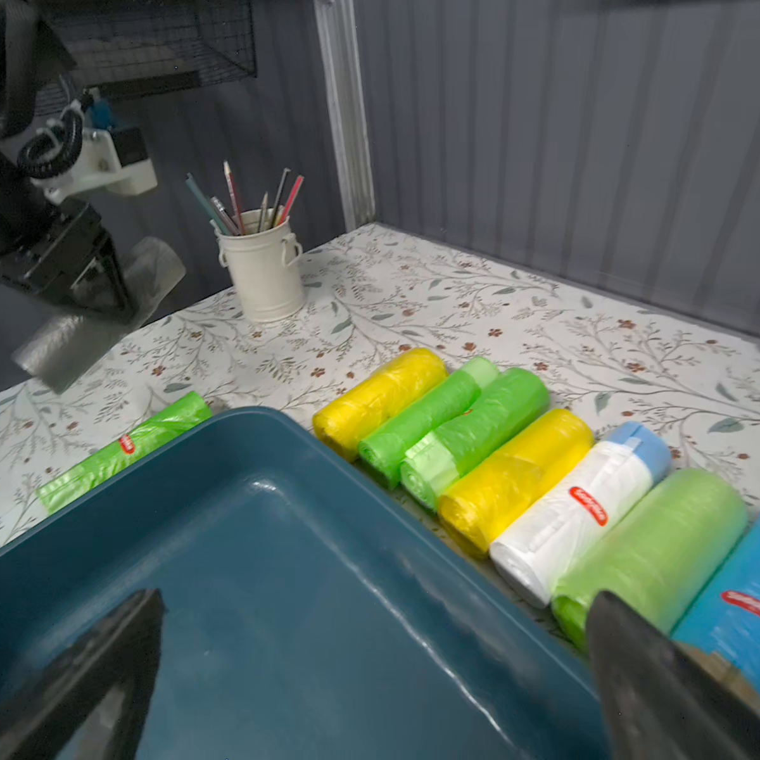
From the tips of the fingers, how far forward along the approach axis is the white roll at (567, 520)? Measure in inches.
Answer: 5.6 inches
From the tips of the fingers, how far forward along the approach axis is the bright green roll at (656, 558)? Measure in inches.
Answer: 4.4 inches
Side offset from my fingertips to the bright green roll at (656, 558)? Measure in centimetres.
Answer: right by 15.8 centimetres
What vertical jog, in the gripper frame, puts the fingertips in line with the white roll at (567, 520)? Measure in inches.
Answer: down by 4.4 inches
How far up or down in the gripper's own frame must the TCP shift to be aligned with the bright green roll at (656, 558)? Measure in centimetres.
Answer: down by 10.9 centimetres
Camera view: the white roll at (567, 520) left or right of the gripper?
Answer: right
